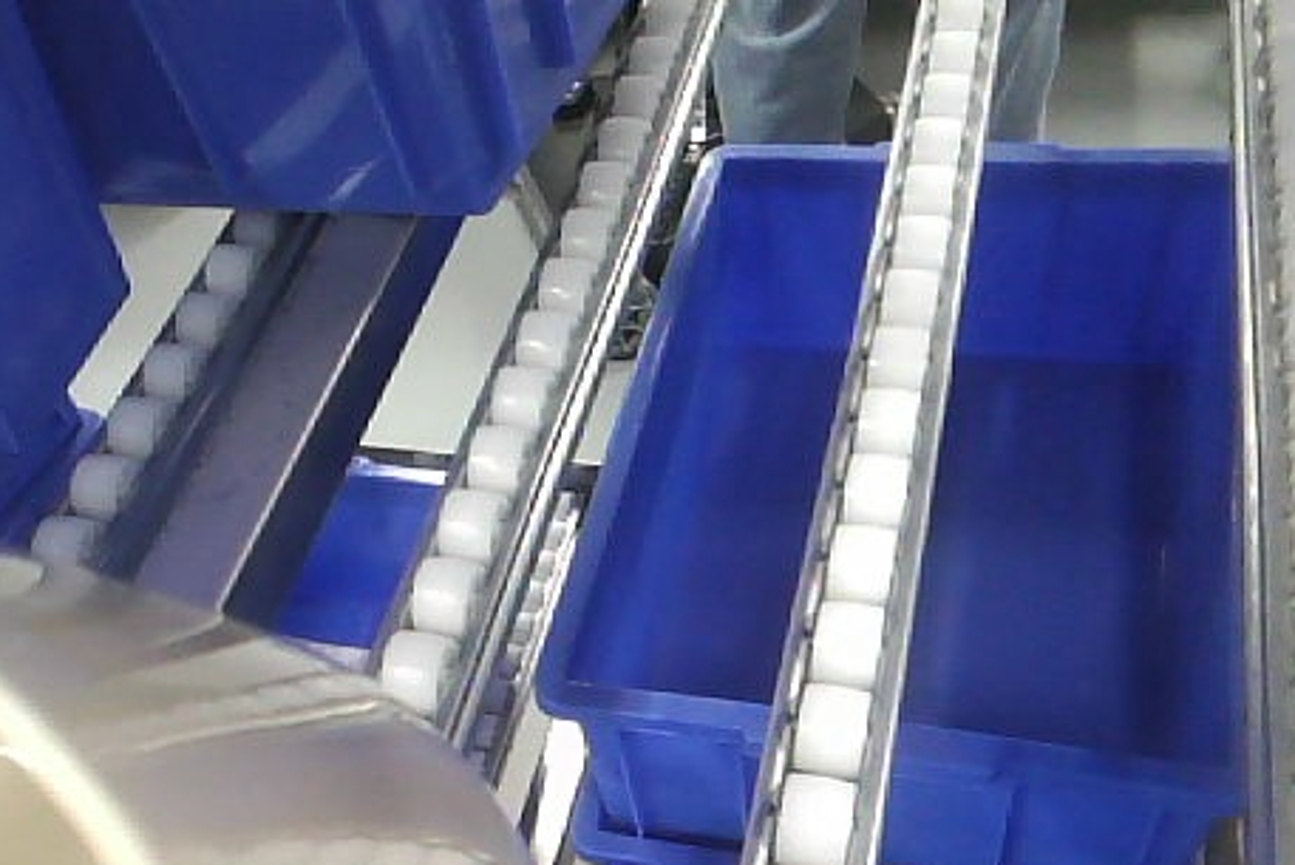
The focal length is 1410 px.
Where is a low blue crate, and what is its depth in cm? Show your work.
Pixel: (361, 106)
Edges: (69, 107), (553, 107)
Apparent size = 553 - 69 = 484 px
Physical size ≈ 20.7 cm
Distance = focal length · physical size / apparent size = 1410 · 20.7 / 484 = 60.3 cm
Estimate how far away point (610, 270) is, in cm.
63.1
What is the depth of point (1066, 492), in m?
0.914
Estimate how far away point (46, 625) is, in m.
0.088
